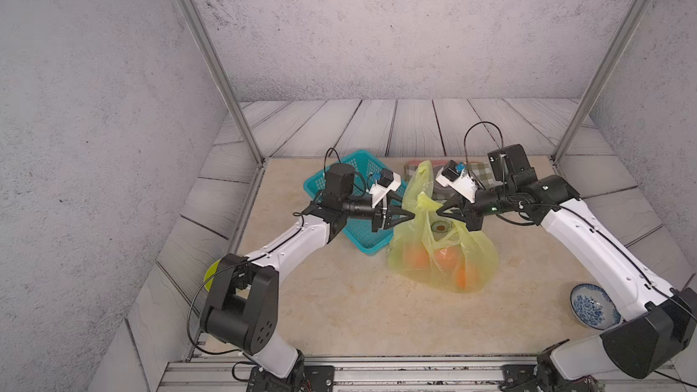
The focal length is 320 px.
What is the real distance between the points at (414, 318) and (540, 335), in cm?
32.7
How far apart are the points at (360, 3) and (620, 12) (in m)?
0.709
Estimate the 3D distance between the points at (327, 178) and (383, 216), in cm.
15.4
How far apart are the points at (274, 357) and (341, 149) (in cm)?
80.2
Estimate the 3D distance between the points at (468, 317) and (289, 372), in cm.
46.3
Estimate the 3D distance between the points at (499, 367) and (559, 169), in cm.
80.7
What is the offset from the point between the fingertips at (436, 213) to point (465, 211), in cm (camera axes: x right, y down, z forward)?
4.5, -1.3, -9.9
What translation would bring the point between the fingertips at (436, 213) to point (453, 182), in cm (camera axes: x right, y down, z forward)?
2.2, -7.1, -8.9
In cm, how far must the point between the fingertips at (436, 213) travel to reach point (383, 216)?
12.1
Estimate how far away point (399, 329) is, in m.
0.834
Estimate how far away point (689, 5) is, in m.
0.710
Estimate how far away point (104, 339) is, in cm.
59.9
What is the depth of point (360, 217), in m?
0.733
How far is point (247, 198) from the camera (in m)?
1.178
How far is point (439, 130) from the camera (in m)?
1.181
